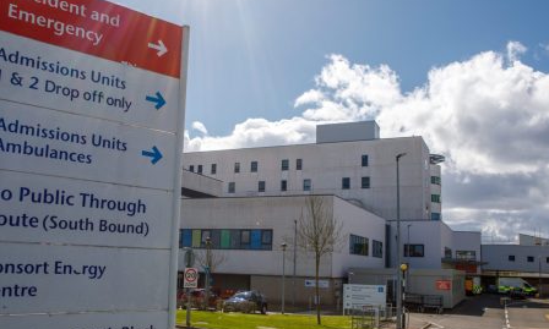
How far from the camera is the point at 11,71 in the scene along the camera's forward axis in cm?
408

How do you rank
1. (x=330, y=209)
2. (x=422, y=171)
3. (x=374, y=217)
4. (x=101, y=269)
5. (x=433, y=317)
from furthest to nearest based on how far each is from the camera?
(x=422, y=171) > (x=374, y=217) > (x=330, y=209) > (x=433, y=317) > (x=101, y=269)

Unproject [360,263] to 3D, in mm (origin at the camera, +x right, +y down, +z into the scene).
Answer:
(9167, 10579, 56275)

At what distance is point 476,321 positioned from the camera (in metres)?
37.0

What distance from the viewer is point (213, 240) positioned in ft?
177

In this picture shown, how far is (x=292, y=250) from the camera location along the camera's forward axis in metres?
50.3

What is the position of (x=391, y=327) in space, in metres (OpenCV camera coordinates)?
(6.41, 8.96, 29.01)

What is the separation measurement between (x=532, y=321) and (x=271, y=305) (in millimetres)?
21126

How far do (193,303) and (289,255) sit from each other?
47.4 feet

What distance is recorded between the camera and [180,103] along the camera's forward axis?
5.09m

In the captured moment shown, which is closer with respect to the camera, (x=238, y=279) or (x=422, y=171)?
(x=238, y=279)

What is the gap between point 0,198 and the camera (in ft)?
12.8

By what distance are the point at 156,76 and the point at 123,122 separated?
0.60 meters

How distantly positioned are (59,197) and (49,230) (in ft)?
0.91

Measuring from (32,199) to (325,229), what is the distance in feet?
142

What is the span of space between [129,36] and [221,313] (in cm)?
2925

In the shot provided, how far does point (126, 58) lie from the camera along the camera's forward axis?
478 centimetres

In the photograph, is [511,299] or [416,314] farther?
[511,299]

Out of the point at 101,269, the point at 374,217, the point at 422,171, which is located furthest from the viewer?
the point at 422,171

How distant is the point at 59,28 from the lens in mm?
4424

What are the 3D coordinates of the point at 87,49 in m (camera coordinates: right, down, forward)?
(-1.63, -1.00, 4.56)

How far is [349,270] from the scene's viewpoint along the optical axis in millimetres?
52197

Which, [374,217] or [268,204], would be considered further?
[374,217]
